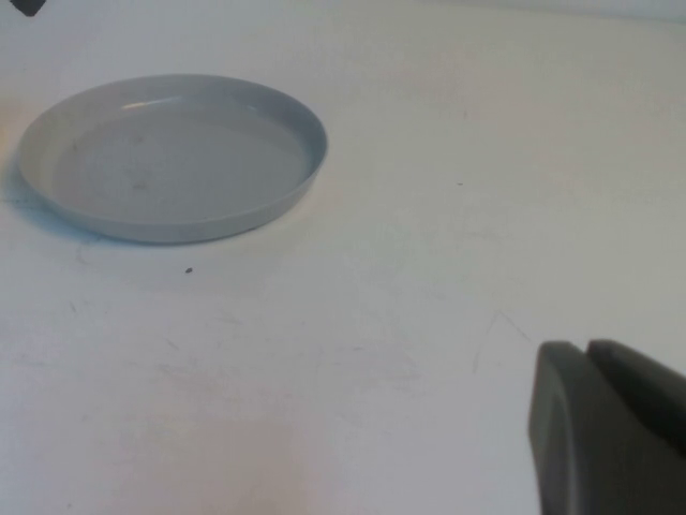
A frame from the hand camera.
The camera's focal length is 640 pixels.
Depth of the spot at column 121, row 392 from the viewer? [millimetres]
288 mm.
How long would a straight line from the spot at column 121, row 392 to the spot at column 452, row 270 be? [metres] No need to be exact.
0.19 m.
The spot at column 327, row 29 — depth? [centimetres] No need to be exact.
66 cm.
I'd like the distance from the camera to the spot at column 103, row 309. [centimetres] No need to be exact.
33 cm.
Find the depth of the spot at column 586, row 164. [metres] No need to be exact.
0.49 m.
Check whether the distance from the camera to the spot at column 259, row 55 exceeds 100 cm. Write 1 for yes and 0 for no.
0
